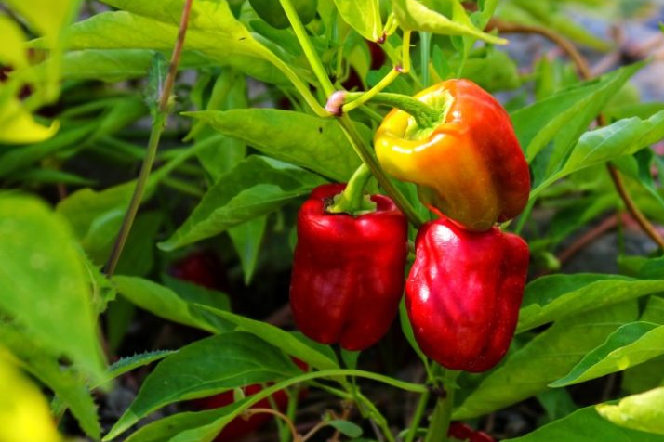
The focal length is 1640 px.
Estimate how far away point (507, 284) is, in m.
0.870
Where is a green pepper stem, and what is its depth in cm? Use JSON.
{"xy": [378, 171], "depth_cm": 85.2}
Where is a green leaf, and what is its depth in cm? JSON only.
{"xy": [163, 16], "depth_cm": 79.0}
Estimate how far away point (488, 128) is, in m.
0.819
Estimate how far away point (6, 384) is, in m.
0.628
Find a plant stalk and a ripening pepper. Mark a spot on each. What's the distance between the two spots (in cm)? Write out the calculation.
Plant stalk: at (160, 117), depth ≈ 84.2 cm
Ripening pepper: at (348, 269), depth ≈ 88.7 cm
Difference in the image plane ≈ 12.2 cm
Depth difference = 88.7 − 84.2 = 4.5 cm
Total distance = √(difference in the image plane² + depth difference²) = √(12.2² + 4.5²) = 13.0 cm
